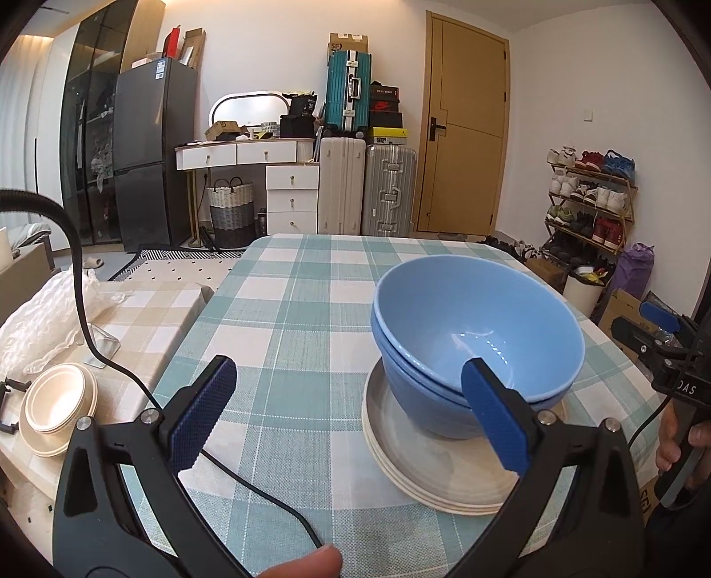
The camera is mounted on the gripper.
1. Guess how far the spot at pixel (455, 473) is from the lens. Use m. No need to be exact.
0.19 metres
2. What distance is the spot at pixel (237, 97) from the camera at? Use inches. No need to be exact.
78 inches
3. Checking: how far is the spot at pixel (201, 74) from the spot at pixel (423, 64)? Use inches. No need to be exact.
94 inches
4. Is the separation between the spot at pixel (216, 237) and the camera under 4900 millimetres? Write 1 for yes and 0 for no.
1
